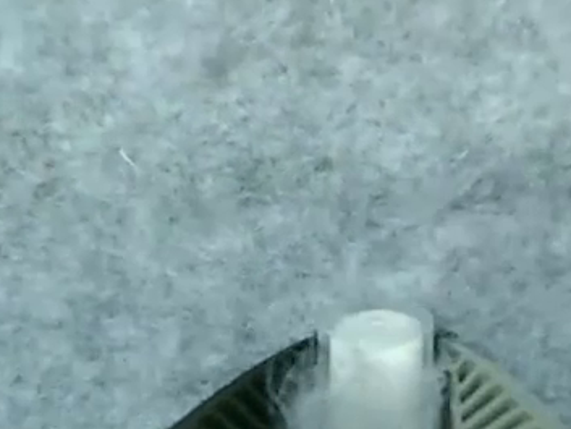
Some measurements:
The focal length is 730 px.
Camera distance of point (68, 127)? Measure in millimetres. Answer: approx. 101 mm
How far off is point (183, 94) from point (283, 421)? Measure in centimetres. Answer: approx. 5.0 cm
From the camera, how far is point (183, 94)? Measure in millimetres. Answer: approx. 97 mm
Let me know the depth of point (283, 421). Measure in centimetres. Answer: approx. 10.8 cm
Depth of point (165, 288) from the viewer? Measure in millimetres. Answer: approx. 107 mm
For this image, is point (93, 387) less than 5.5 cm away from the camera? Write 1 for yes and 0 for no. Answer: 0
